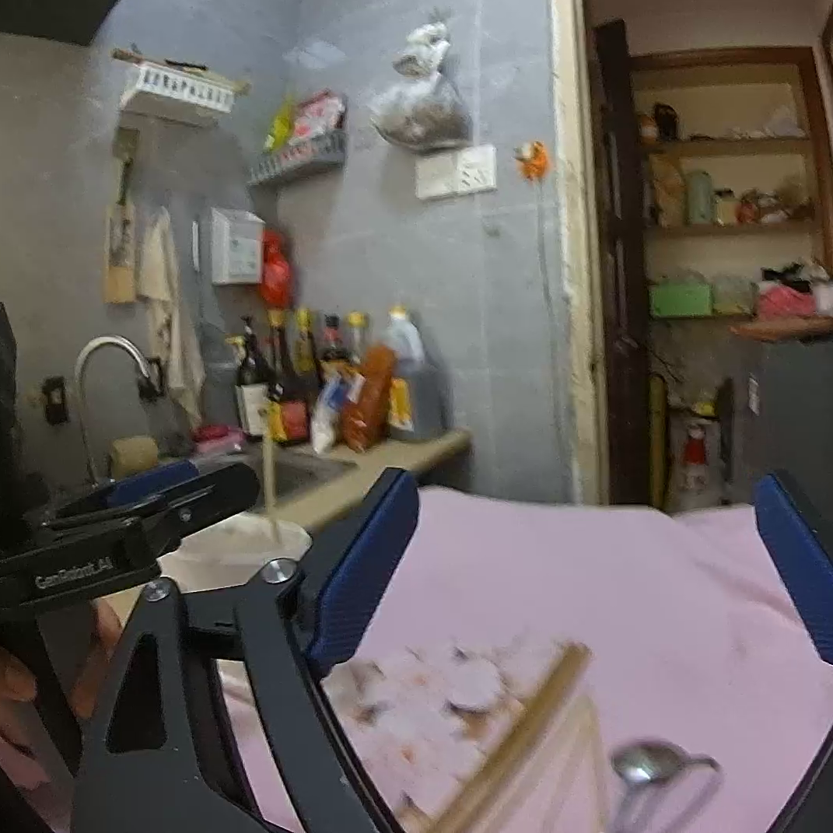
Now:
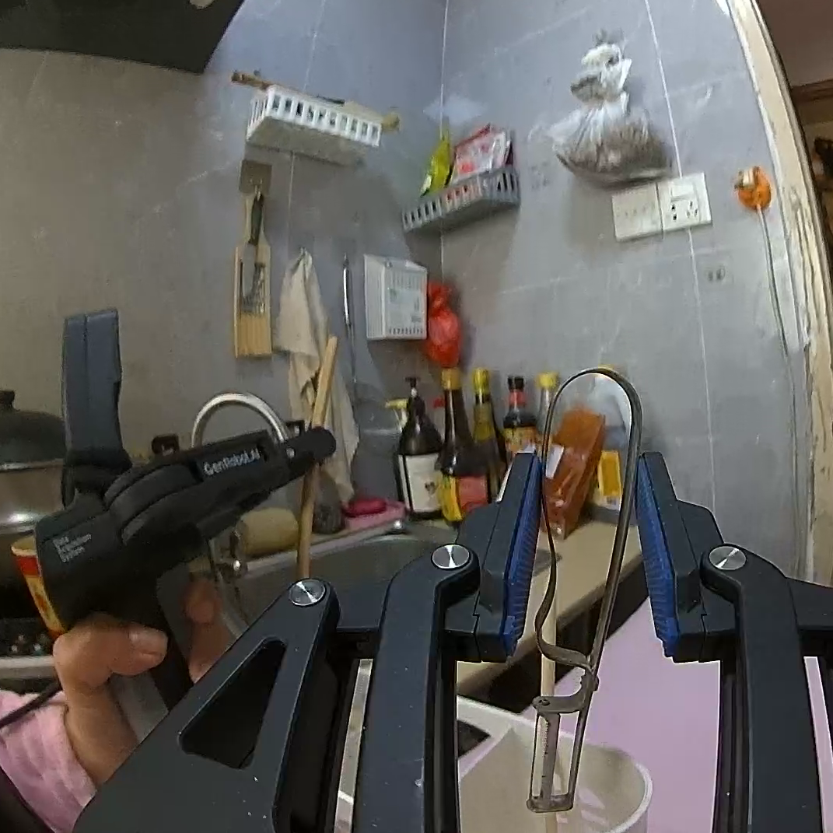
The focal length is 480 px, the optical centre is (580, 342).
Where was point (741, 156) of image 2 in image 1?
[528, 132]
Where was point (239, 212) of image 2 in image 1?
[112, 175]
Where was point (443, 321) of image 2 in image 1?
[276, 267]
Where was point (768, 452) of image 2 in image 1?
[534, 385]
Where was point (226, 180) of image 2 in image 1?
[102, 146]
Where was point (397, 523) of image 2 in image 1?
[236, 446]
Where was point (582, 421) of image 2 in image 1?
[381, 355]
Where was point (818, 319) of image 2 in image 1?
[580, 275]
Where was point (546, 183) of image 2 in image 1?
[368, 146]
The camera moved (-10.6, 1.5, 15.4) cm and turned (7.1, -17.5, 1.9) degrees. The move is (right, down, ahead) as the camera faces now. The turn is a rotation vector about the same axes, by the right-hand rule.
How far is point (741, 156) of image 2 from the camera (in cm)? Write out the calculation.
In image 1: (528, 132)
Lens distortion: too large to triangulate
Estimated depth: about 70.0 cm
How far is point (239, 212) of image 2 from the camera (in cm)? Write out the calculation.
In image 1: (112, 175)
Lens distortion: too large to triangulate
Estimated depth: about 65.3 cm
